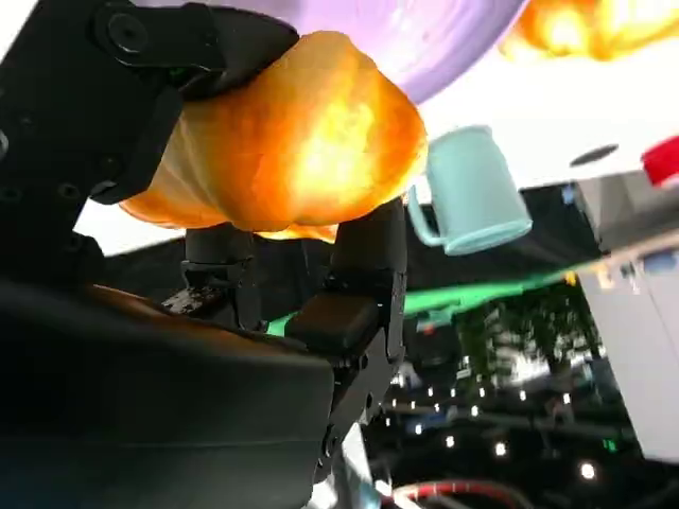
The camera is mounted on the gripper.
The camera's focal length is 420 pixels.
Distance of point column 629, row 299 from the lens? 231.3 centimeters.
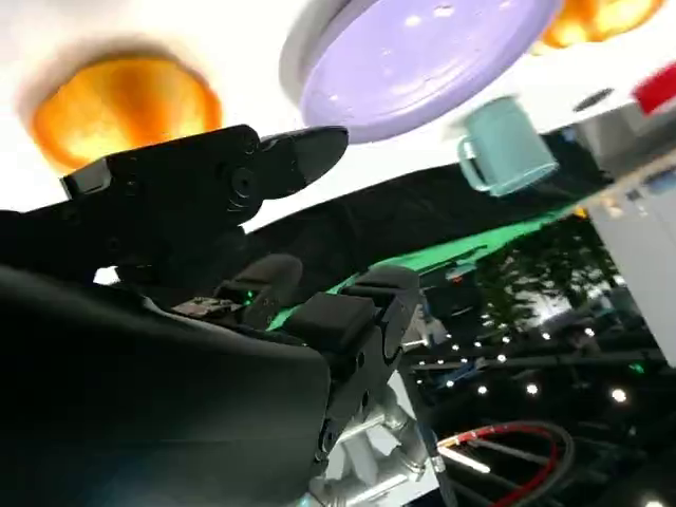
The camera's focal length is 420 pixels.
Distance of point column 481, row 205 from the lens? 98.9 centimeters.
